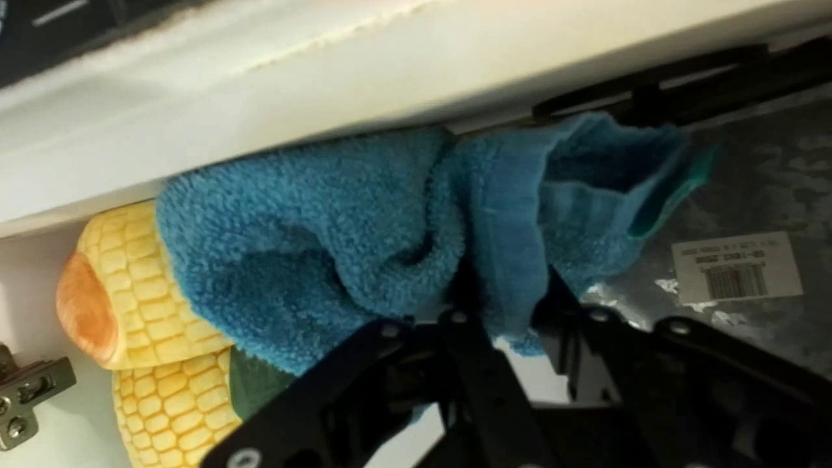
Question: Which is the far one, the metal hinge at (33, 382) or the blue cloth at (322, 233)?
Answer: The metal hinge.

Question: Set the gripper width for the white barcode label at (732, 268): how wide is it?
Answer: 3.1 cm.

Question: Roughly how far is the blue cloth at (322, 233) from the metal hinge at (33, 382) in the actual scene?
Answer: 21.0 cm.

